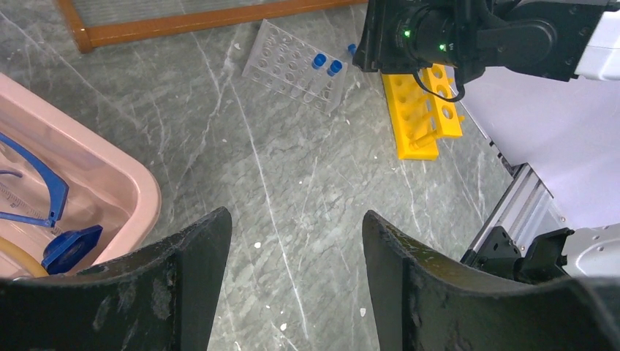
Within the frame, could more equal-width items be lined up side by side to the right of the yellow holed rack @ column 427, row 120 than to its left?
No
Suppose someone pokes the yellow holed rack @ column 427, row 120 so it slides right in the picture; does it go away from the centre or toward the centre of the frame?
Away from the centre
